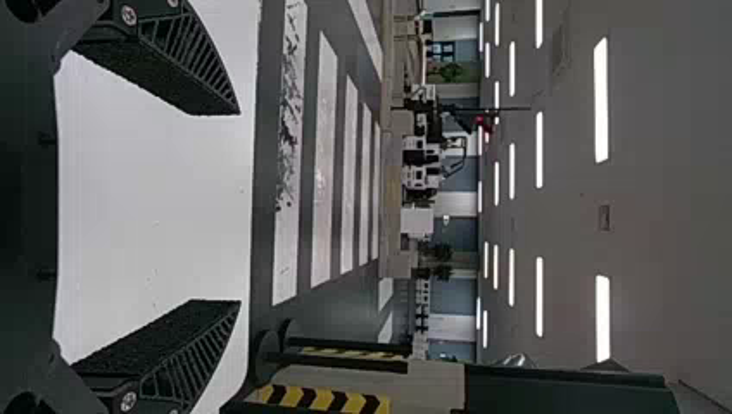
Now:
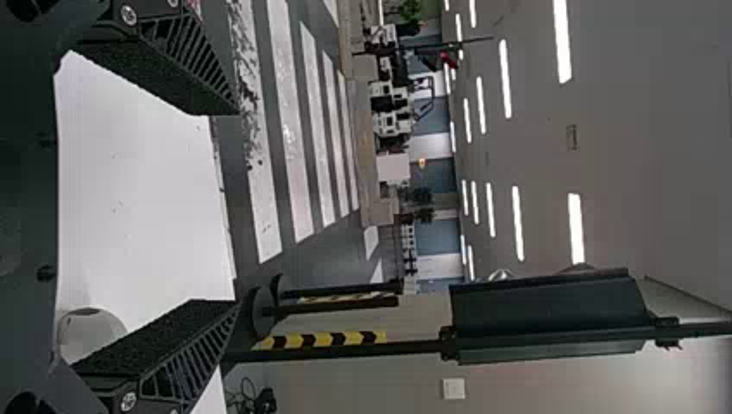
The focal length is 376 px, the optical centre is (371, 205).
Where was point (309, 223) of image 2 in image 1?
[327, 269]
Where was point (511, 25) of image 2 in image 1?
[550, 98]
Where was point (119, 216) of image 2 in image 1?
[152, 284]
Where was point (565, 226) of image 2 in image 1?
[590, 308]
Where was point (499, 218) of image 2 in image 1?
[520, 287]
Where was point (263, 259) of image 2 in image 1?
[276, 302]
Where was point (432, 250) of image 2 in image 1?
[445, 309]
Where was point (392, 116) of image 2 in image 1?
[422, 170]
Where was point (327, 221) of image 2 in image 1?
[344, 269]
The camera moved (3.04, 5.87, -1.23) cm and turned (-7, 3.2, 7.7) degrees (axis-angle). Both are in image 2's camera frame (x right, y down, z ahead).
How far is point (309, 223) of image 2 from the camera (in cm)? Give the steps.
Same point in image 1: (327, 269)
Lens distortion: small
Without the rotation = (327, 269) rotated by (7, -3.2, -7.7) degrees = (312, 230)
Shift in y = 230 − 223 = 7 px, too small to triangulate
Depth by eye ≈ 364.6 cm
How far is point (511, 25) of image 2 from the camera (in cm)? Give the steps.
Same point in image 1: (550, 98)
Lens distortion: small
Without the rotation = (550, 98) rotated by (7, -3.2, -7.7) degrees = (513, 27)
Shift in x = 513 − 511 = 2 px, too small to triangulate
Depth by eye ≈ 566.3 cm
